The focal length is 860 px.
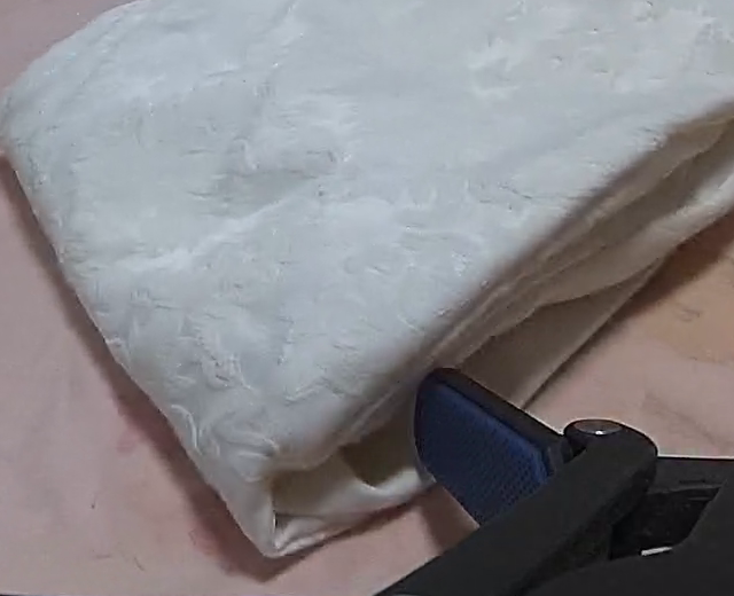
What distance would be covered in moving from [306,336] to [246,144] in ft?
0.20

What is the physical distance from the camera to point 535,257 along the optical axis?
14.9 cm

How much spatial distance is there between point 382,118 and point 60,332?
0.10 metres

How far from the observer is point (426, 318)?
14.0cm

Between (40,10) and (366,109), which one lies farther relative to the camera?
(40,10)

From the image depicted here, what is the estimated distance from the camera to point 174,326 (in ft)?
0.50

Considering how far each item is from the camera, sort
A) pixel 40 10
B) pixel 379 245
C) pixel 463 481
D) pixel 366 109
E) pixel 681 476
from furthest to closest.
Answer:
pixel 40 10 > pixel 366 109 > pixel 379 245 > pixel 463 481 > pixel 681 476

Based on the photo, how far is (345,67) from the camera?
20.7 cm

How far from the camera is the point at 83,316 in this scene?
212 millimetres

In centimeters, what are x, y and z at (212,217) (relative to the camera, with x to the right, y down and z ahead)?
(-3.2, -1.7, 17.5)

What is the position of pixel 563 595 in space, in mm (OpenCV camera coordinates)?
(18, 26, 71)

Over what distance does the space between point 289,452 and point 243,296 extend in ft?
0.10

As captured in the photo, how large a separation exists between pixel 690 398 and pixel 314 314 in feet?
0.24

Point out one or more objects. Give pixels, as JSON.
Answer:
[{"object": "white pants", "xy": [431, 134]}]

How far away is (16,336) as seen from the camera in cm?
21.1

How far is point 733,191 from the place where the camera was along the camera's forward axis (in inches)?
6.86

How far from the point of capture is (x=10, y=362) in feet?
0.67

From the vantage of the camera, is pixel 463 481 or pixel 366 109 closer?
pixel 463 481
